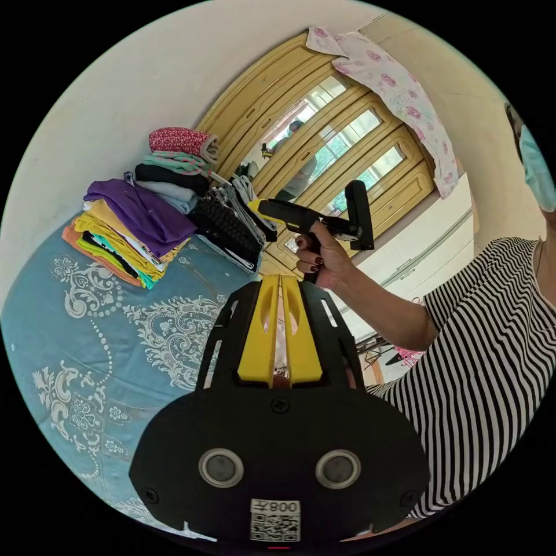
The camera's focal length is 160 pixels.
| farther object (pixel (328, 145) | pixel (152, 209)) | Pixel (328, 145). |
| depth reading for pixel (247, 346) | 0.072 m. |
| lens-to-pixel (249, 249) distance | 0.786 m. |
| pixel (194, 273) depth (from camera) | 0.635 m. |
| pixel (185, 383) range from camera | 0.377 m. |
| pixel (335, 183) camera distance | 1.031 m. |
